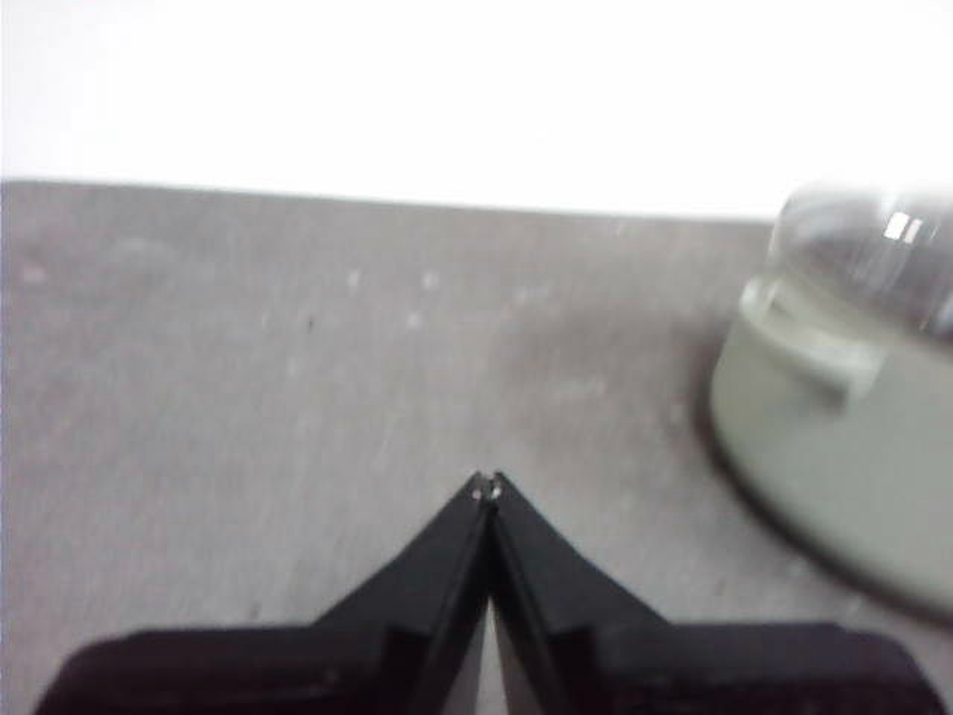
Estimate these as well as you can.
Q: How far away is the pot seen at x=834, y=449 from the hand's fingertips?
1. 24 cm
2. 50 cm
3. 6 cm
4. 12 cm
A: 1
